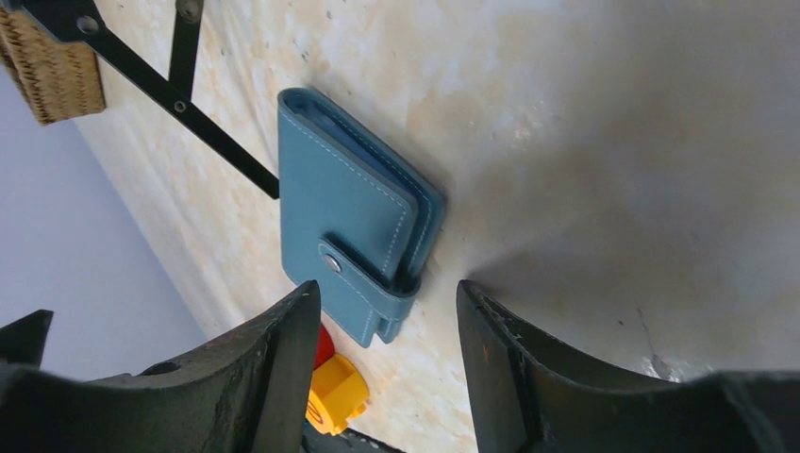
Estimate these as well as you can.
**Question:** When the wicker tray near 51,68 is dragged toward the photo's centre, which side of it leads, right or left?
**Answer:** right

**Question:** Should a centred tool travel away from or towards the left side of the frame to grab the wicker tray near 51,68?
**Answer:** towards

